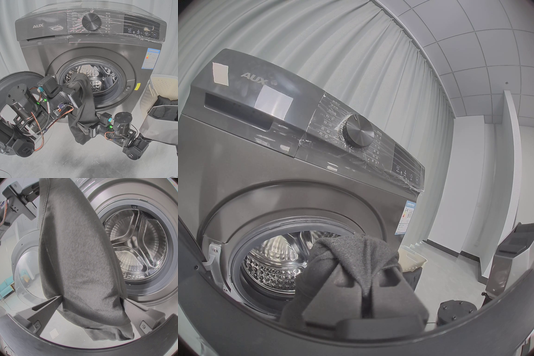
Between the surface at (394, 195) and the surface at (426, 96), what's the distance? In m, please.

1.81

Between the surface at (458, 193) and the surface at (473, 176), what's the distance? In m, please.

0.46

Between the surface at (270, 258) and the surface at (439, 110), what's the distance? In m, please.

2.68

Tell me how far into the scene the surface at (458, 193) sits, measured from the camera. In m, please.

1.81

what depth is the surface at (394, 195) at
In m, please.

0.30

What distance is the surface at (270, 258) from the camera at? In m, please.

0.38

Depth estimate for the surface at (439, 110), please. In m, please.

1.64

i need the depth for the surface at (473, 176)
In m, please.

1.67

